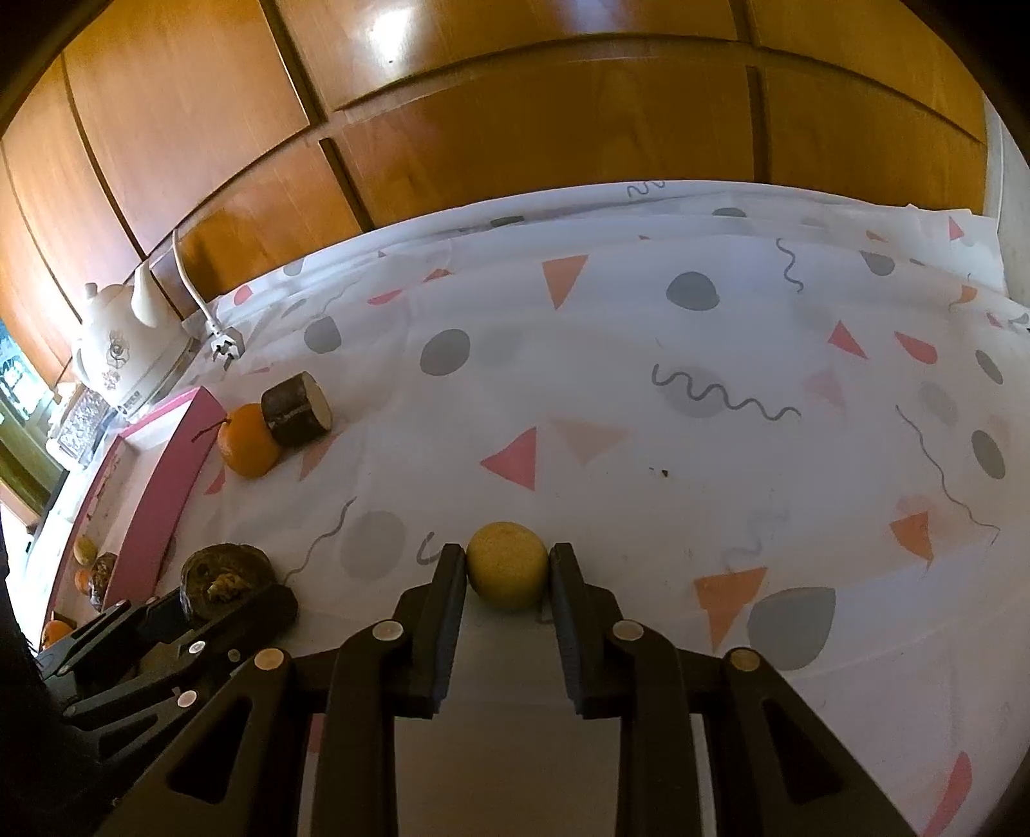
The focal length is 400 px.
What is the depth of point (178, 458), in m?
0.187
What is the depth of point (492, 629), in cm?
11.5
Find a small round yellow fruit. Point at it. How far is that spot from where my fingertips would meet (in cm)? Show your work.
Where the fingertips would meet: pixel (510, 559), depth ≈ 12.9 cm
Small round yellow fruit: pixel (507, 573), depth ≈ 10.9 cm
Forward = object depth - fingertip depth = 10.9 - 12.9 = -2.0 cm
Right of the fingertips ≈ -0.1 cm
Down from the fingertips ≈ -0.1 cm
Total distance = √(forward² + right² + down²) = √((-2.0)² + (-0.1)² + (-0.1)²) = 2.0 cm
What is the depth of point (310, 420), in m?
0.180
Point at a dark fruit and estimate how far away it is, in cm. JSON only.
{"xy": [223, 577], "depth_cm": 11.9}
